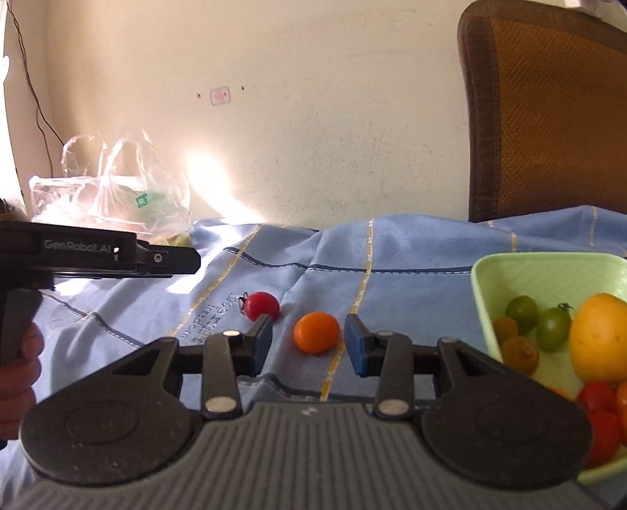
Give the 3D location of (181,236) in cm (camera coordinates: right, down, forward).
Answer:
(-18.8, -2.3, 41.2)

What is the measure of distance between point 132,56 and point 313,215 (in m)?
0.43

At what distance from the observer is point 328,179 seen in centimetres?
36.9

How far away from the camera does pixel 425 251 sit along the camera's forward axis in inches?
11.11

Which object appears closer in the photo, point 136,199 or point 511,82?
point 511,82

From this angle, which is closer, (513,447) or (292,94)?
(513,447)

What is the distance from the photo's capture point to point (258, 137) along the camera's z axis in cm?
37.1

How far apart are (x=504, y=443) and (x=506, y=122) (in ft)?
1.04

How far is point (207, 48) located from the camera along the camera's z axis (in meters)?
0.32

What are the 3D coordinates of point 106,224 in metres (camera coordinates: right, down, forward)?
(-0.253, -0.034, 0.306)

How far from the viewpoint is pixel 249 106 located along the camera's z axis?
1.153ft

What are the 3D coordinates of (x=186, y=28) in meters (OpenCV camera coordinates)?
(-0.178, -0.330, 0.314)

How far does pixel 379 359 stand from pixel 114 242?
13.0cm

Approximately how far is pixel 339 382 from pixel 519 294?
0.487 ft

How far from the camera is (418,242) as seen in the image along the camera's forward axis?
286 millimetres

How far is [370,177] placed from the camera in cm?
34.8

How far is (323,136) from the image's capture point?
1.123 feet

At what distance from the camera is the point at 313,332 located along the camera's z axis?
0.622 feet

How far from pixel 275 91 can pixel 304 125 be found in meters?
0.06

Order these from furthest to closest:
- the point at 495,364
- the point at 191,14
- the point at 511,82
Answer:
the point at 191,14
the point at 511,82
the point at 495,364

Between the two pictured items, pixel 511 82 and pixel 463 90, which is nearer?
pixel 511 82

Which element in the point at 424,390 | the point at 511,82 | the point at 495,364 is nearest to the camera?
the point at 495,364

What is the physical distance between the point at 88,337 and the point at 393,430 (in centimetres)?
30.1
